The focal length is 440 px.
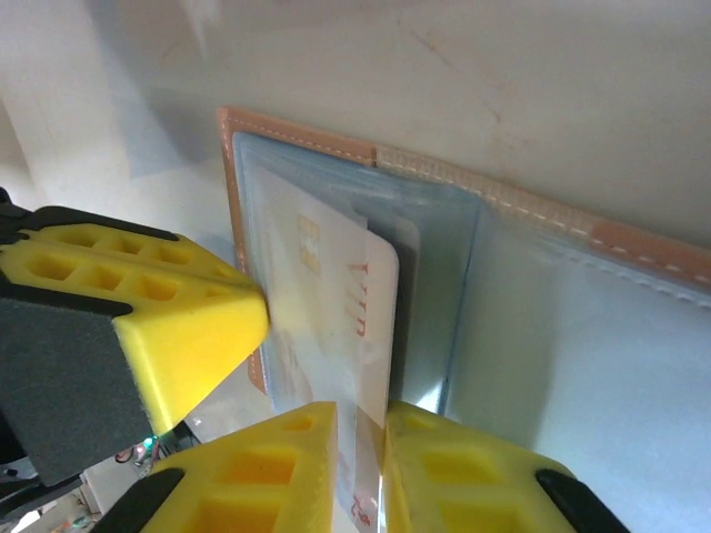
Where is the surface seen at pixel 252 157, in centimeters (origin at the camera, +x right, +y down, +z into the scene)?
(-2.7, -3.0, 11.8)

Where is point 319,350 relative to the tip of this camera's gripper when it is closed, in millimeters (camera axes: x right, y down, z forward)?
(-10, -13, 16)

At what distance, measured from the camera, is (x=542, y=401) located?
0.264 ft

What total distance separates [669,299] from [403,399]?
0.059 meters

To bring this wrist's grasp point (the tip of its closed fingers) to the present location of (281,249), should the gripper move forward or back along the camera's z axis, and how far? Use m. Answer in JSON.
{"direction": "forward", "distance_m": 0.021}

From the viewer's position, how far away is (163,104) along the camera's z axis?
16.3 centimetres

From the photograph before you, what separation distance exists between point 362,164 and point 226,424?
0.694 ft

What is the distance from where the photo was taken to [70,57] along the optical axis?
0.233 m

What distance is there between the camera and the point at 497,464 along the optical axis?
0.066m

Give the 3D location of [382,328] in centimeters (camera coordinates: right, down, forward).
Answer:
(0.6, 1.2, 8.3)

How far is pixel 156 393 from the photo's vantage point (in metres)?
0.107

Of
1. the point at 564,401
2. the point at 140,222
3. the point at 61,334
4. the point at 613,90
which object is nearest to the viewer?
the point at 613,90

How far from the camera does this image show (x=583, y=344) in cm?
7.0

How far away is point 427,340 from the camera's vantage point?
0.093 m

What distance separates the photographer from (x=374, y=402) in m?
0.089

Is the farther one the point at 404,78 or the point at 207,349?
the point at 207,349

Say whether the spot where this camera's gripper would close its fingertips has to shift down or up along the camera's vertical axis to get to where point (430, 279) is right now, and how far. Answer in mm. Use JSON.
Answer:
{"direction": "up", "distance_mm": 31}

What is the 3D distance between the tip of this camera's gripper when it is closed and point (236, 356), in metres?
0.047

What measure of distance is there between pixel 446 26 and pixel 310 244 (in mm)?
53

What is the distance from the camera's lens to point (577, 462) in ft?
0.259

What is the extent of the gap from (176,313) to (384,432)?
0.058 metres

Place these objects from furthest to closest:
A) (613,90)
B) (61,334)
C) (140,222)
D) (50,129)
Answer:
(50,129) → (140,222) → (61,334) → (613,90)

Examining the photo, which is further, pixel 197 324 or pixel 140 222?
pixel 140 222

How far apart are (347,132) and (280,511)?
0.073 metres

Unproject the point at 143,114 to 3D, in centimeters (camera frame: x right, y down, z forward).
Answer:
(-8.7, -6.3, 18.1)

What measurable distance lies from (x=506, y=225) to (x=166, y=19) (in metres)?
0.129
